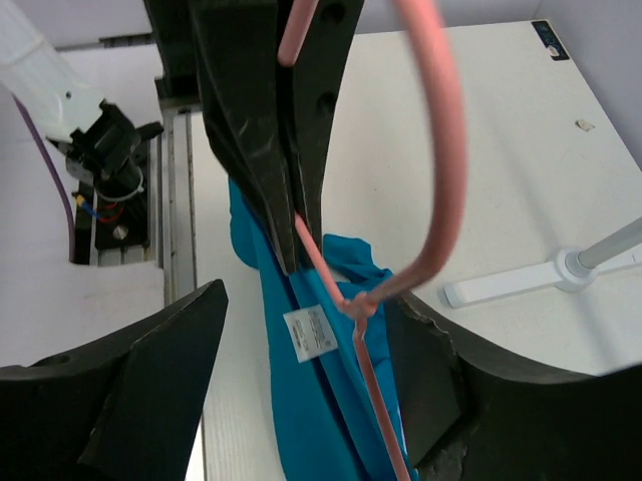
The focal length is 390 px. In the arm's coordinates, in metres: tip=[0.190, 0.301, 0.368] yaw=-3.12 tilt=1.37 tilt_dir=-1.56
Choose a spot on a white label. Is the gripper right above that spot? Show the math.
White label: at (308, 326)
Where the gripper would land: (301, 330)
Gap right in the picture ≈ 0.004 m
Gap up in the picture ≈ 0.002 m
Picture right, in the arm's axes = (cos(yaw), sin(yaw)) = (cos(-3.12), sin(-3.12)) = (-1.000, -0.022)
Picture up, in the arm's axes = (-sin(yaw), cos(yaw)) = (0.022, -1.000)
Move = gap right * picture right + gap up * picture up = 0.004 * (-1.000, -0.022) + 0.002 * (0.022, -1.000) = (-0.004, -0.002) m
Goal = tip + move = (0.190, 0.301) + (-0.004, -0.002) = (0.186, 0.299) m
Distance to move = sqrt((-0.004)^2 + (-0.002)^2) = 0.004 m
Lined up (within 0.02 m)? 0.004 < 0.02, so yes
